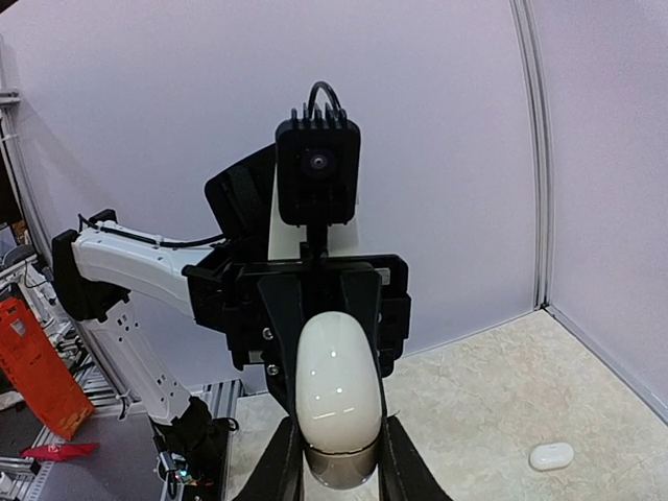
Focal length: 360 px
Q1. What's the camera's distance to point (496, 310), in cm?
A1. approx. 75.7 centimeters

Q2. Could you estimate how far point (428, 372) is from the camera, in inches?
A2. approx. 25.3 inches

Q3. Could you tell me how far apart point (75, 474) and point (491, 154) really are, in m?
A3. approx. 1.072 meters

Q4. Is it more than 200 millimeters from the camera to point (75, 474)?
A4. yes

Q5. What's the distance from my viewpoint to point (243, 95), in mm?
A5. approx. 534 millimeters

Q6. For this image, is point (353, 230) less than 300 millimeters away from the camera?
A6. yes

